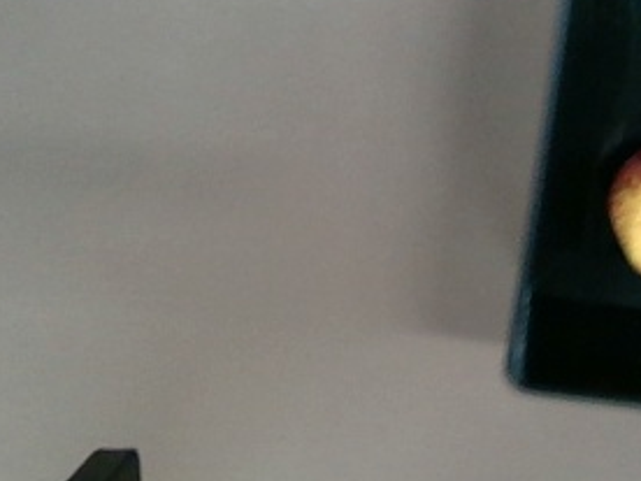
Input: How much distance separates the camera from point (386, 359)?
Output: 55.8 cm.
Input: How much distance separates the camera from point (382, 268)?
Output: 53.7 cm.
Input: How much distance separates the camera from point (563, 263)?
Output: 51.4 cm.
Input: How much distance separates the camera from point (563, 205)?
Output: 50.1 cm.
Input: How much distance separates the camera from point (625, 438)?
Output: 54.7 cm.
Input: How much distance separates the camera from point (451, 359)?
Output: 55.0 cm.
